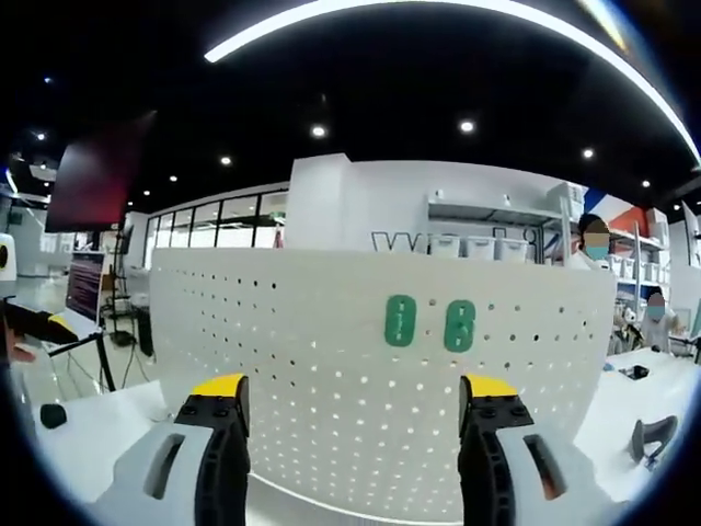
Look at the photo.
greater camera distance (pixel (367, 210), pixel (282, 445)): pixel (367, 210)
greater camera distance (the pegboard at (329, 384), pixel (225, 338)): pixel (225, 338)
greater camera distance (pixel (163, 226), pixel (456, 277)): pixel (163, 226)
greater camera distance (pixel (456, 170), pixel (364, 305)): pixel (456, 170)
